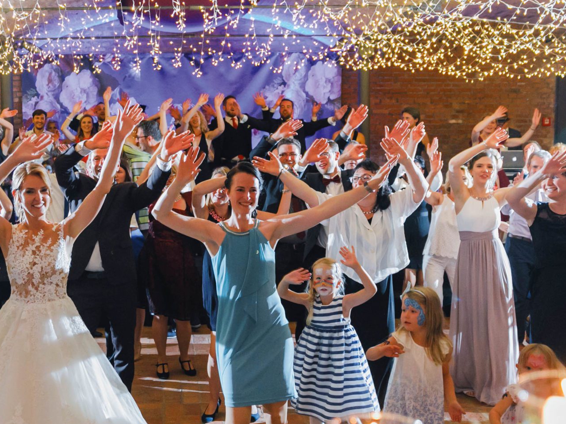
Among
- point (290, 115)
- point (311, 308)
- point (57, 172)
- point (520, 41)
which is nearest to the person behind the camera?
point (311, 308)

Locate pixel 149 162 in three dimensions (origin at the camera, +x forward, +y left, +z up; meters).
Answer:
(4.06, 0.81, 0.30)

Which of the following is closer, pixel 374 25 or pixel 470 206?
pixel 470 206

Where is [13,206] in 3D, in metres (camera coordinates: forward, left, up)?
(3.89, 1.60, 0.03)

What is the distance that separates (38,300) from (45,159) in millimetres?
2239

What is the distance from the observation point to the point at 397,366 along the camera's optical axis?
12.5 feet

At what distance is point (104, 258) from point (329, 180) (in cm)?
199

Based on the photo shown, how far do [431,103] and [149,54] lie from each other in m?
4.29

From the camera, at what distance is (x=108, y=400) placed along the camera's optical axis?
2992 mm

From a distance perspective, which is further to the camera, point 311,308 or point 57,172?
point 57,172

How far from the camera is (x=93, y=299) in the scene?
3.94 meters

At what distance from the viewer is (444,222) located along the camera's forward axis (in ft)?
16.7

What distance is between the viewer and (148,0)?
25.6ft

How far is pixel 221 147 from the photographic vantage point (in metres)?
7.77

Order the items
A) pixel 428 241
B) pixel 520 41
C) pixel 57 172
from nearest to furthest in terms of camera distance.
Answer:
pixel 57 172 < pixel 428 241 < pixel 520 41

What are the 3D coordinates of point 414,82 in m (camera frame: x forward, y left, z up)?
(10.71, -1.93, 1.94)

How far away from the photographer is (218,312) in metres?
3.17

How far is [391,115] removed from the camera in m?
10.7

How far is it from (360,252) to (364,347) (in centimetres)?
61

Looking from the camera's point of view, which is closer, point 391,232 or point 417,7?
point 391,232

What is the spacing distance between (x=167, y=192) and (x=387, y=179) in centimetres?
250

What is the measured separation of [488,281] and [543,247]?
665 millimetres

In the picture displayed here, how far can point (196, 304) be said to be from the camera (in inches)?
210
